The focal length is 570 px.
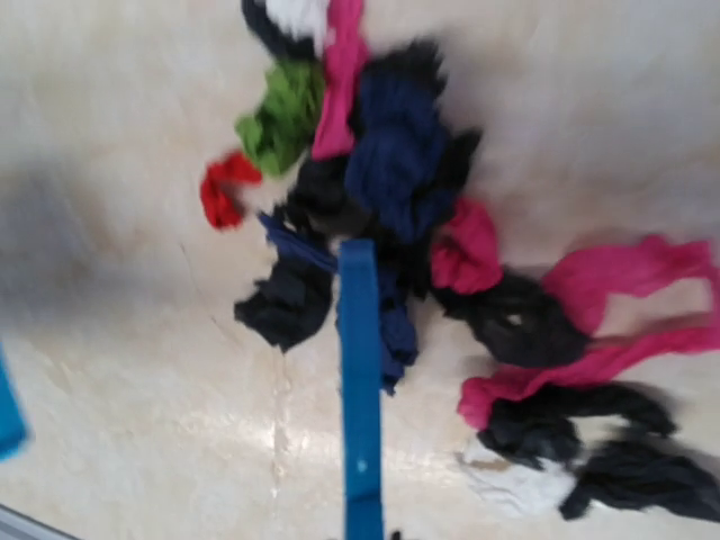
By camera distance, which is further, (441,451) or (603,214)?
(441,451)

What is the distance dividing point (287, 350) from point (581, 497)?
152mm

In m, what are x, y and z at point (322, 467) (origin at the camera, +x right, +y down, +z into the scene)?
(-0.016, 0.100, 0.282)

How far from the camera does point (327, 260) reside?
25.9cm

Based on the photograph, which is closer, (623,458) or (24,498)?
(623,458)

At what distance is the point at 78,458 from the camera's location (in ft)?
1.12

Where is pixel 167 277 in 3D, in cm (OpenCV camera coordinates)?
(-10.4, 0.4, 30.9)

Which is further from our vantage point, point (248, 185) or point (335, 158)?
point (248, 185)

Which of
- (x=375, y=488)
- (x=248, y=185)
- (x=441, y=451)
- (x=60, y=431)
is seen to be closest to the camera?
(x=375, y=488)

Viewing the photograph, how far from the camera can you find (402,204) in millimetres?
237

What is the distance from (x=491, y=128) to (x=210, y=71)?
0.15 metres

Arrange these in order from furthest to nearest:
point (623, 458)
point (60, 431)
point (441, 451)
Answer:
point (60, 431)
point (441, 451)
point (623, 458)

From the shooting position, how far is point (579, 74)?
233 mm

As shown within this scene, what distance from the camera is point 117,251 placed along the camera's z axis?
12.63 inches

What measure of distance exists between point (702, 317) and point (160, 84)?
29.8 centimetres

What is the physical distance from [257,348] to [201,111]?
12.9 cm

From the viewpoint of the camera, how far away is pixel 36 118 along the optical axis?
342mm

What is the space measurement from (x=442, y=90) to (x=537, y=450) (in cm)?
15.8

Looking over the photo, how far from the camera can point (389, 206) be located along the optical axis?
0.24 metres

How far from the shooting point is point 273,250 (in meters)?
0.29

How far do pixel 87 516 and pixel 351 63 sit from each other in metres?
0.32

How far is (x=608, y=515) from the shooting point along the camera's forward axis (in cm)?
23.6

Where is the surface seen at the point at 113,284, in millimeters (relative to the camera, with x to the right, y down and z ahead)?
(-142, 8, 323)
